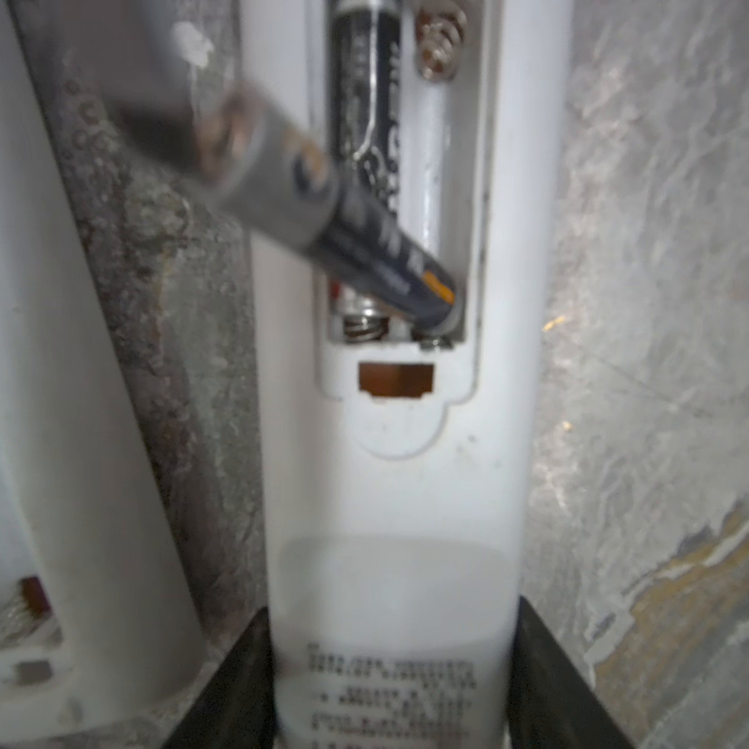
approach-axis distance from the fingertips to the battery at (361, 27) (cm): 1.3
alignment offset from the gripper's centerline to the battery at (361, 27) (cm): 0.3 left; 10.4 up
